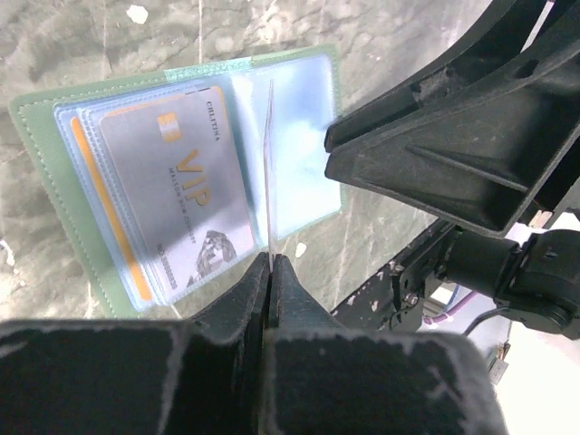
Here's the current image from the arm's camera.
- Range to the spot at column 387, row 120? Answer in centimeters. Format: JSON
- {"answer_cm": 17.3}
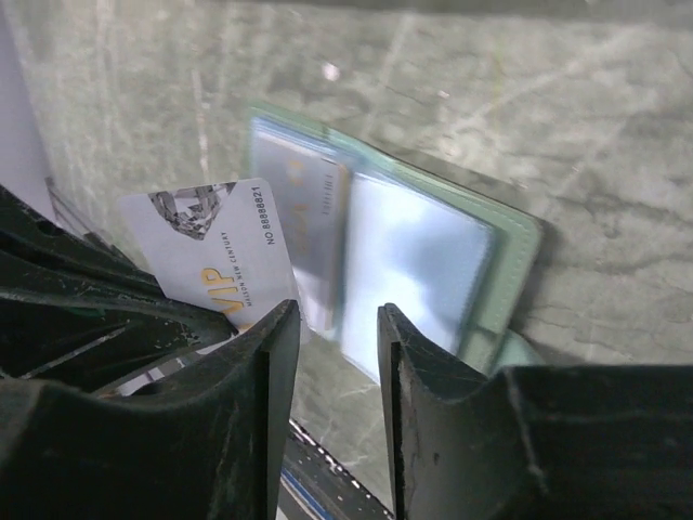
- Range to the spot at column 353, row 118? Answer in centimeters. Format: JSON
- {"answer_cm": 17.2}
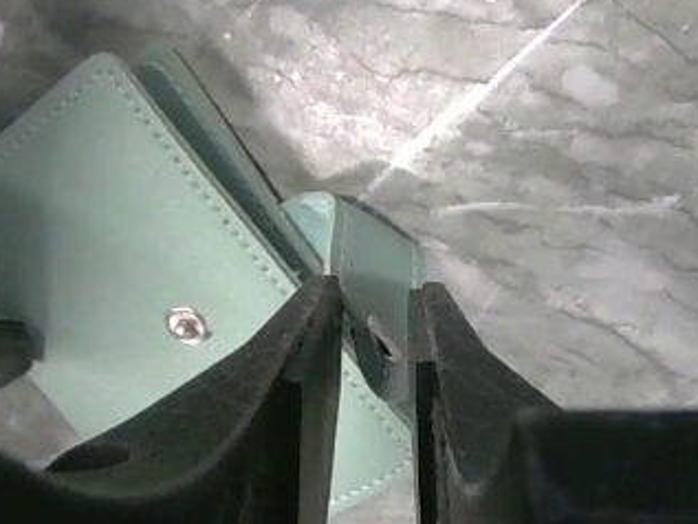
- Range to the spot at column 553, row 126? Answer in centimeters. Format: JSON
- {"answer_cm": 15.5}
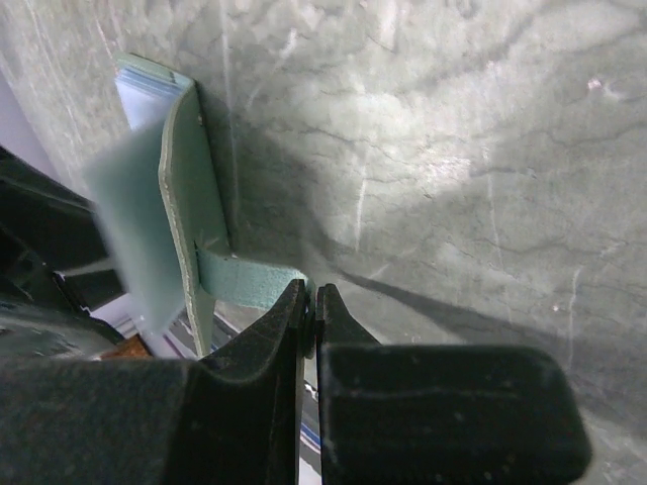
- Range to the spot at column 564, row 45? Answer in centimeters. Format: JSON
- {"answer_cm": 7.3}
